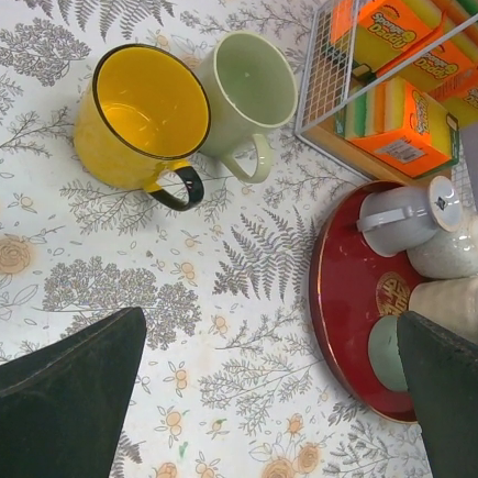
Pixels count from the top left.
If the image were mistakenly rotated a full 360 degrees, which side of centre would the yellow mug near (144, 117) land on, right or left?
Answer:
Left.
After turning the printed photo 360 degrees, which side of the yellow mug near (144, 117) is the white mug near (464, 306) on, right or left?
Answer:
Right.
Does nudging the pale green ceramic mug near (246, 76) on its left side, as the camera sees it, move it closer or farther, relative to the white mug near (464, 306)?
Answer:
Closer.
